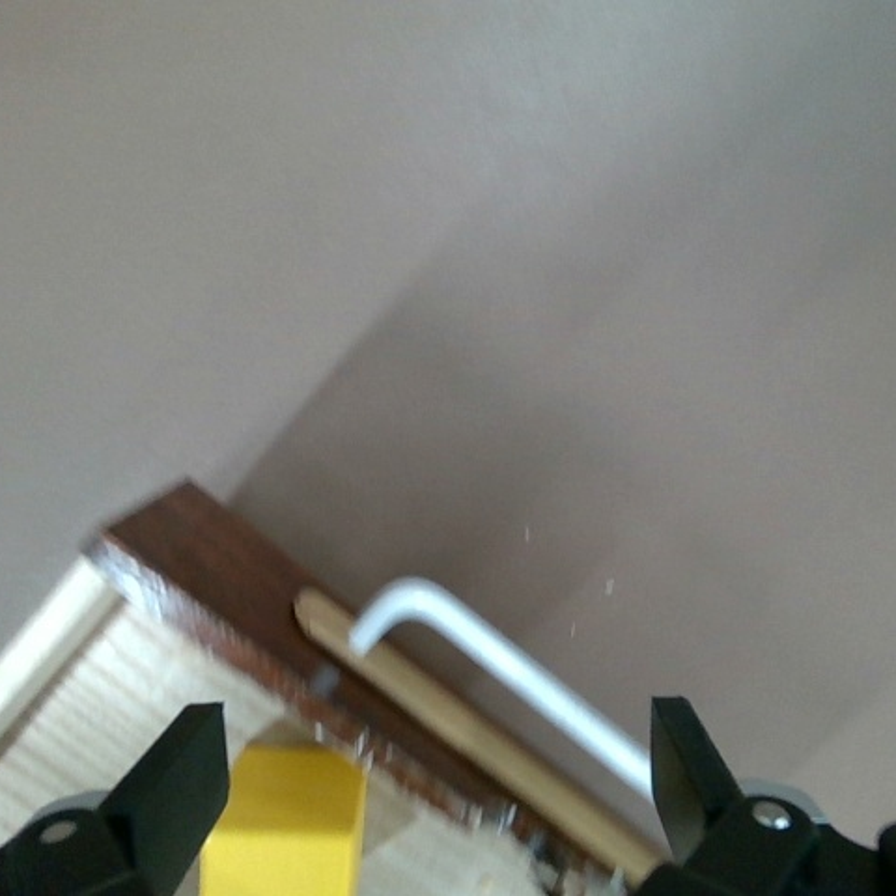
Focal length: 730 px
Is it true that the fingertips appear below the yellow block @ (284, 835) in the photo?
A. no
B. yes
A.
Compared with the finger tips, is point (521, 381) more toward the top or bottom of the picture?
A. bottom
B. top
B.
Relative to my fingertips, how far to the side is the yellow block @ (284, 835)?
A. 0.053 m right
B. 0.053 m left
B.
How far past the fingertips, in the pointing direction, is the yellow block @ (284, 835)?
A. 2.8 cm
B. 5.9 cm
B.
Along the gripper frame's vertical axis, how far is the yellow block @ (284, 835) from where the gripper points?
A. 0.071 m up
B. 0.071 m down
B.
